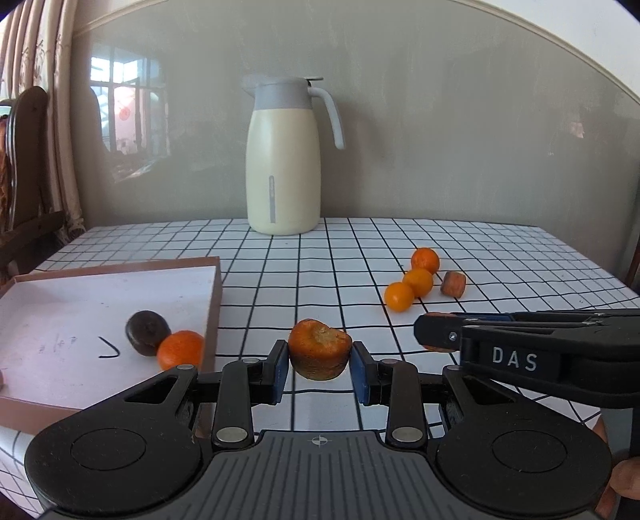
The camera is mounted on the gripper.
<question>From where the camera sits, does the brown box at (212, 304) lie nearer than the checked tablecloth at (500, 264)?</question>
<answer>Yes</answer>
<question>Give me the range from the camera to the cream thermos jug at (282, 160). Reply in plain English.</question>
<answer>From the lens, the cream thermos jug at (282, 160) is about 0.451m away.</answer>
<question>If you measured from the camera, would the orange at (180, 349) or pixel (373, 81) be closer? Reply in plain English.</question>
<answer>Of the orange at (180, 349) and pixel (373, 81), the lower depth value goes to the orange at (180, 349).</answer>
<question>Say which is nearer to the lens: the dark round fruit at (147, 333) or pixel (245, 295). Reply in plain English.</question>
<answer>Of the dark round fruit at (147, 333) and pixel (245, 295), the one in front from the camera's view is the dark round fruit at (147, 333).</answer>
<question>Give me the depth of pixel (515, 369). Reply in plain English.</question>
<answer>The camera is separated from pixel (515, 369) by 0.086m.</answer>
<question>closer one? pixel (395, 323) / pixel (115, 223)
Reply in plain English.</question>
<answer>Of pixel (395, 323) and pixel (115, 223), the camera is closer to pixel (395, 323).</answer>
